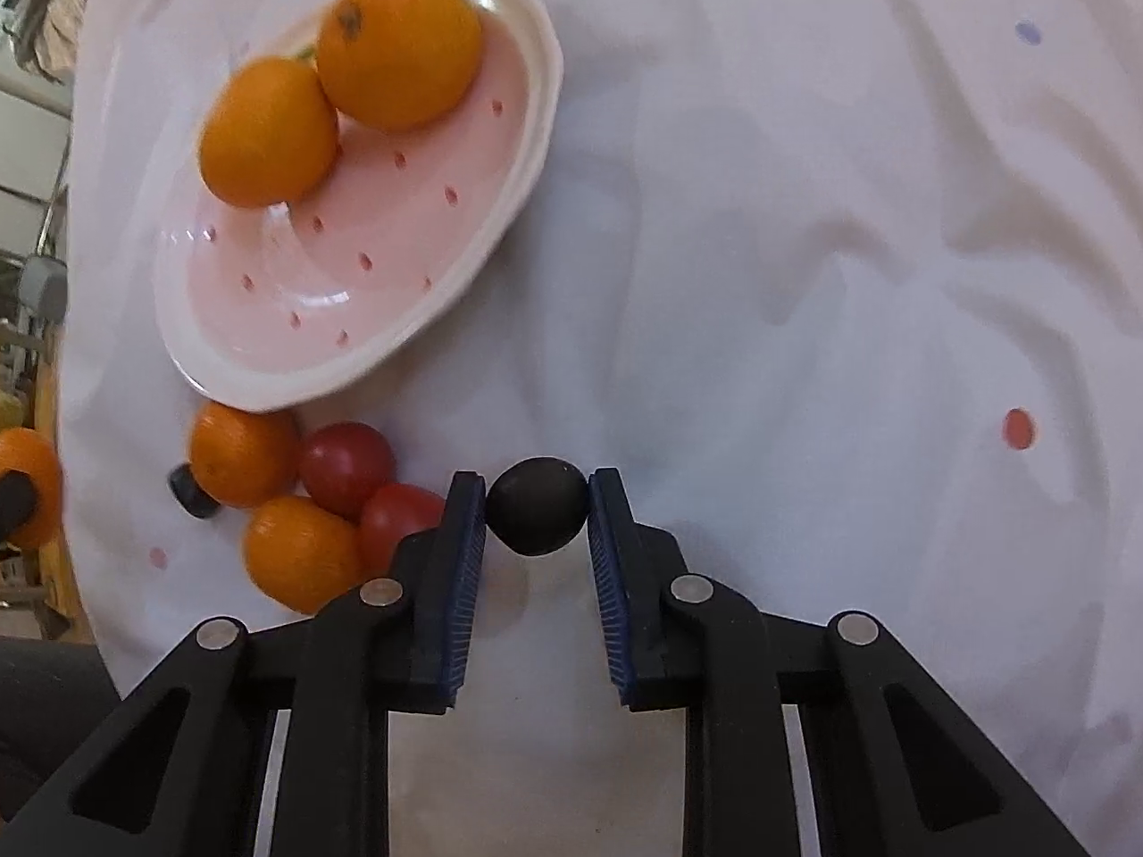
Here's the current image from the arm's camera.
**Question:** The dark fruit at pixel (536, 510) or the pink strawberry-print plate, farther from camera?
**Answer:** pink strawberry-print plate

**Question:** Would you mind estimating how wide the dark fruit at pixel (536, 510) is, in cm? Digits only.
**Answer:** 2.4

